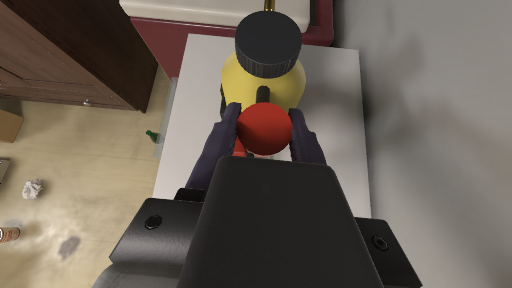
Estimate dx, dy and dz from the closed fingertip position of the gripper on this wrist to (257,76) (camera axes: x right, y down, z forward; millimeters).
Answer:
(-6, -44, 34)

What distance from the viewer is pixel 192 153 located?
0.362 metres

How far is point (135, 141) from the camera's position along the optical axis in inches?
49.61

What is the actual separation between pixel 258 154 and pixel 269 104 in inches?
1.51

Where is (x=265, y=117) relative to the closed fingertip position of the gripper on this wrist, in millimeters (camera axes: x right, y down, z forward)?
(0, 7, -28)

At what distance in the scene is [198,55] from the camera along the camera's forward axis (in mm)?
421

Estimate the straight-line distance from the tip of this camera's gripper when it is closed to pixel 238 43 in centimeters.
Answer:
7.7

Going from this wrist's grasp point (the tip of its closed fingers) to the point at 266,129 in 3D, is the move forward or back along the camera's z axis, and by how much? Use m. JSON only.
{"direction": "back", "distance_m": 0.030}

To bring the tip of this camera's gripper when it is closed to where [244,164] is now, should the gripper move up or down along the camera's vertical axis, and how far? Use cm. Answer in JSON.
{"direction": "down", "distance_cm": 3.1}

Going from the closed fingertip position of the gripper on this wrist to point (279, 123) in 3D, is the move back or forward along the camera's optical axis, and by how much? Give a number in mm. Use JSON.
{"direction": "back", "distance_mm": 29}

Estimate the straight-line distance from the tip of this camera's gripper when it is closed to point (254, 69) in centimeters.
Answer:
5.5

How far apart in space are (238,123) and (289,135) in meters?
0.037

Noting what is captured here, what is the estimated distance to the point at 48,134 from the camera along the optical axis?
1.251 m

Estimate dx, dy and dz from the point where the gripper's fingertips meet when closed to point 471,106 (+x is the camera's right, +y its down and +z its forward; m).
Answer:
(0.220, -0.014, 0.038)

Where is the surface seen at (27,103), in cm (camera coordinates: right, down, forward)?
(-153.7, -27.2, 130.3)

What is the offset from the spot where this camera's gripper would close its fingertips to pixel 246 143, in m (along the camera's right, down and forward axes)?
(-0.014, 0.025, -0.034)

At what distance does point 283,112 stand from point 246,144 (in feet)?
0.118

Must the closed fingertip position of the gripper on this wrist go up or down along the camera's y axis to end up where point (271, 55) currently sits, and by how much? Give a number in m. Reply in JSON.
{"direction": "up", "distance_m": 0.058}

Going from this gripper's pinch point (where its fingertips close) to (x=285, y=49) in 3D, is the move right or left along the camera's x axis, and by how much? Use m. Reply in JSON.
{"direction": "right", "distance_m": 0.021}

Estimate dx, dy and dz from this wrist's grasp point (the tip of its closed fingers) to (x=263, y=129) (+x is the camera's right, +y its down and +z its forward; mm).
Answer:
(-2, 15, -30)
